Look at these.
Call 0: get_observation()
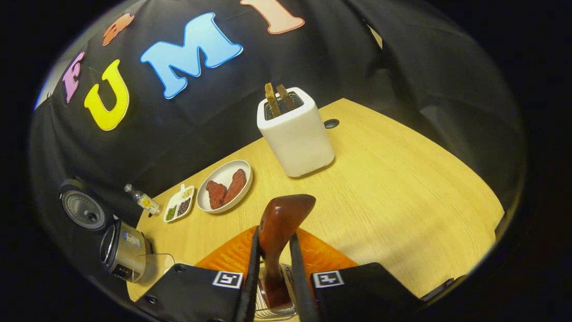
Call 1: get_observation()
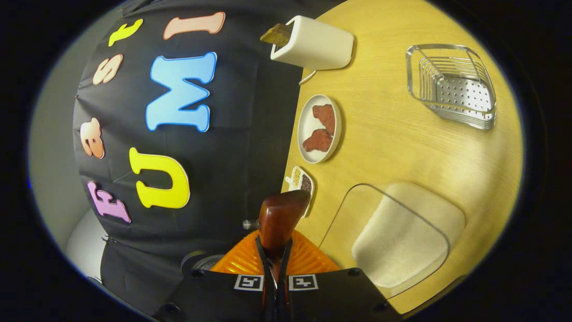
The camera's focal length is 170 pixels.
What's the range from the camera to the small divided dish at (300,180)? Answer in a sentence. That's 57.8 cm.
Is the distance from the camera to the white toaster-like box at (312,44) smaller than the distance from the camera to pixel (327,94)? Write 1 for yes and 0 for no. 1
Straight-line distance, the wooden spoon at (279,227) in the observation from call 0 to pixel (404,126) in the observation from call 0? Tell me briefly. roughly 41.8 cm
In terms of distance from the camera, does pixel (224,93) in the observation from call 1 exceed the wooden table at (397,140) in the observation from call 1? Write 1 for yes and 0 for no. 1
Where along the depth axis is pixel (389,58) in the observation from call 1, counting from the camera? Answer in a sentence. I'd say 21.9 cm.
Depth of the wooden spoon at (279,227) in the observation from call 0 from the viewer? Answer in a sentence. That's 9.4 cm.
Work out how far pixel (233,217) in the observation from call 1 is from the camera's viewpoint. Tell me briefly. 73.9 cm.
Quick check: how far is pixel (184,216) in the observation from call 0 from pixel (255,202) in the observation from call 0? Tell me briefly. Best guess: 27.7 cm.
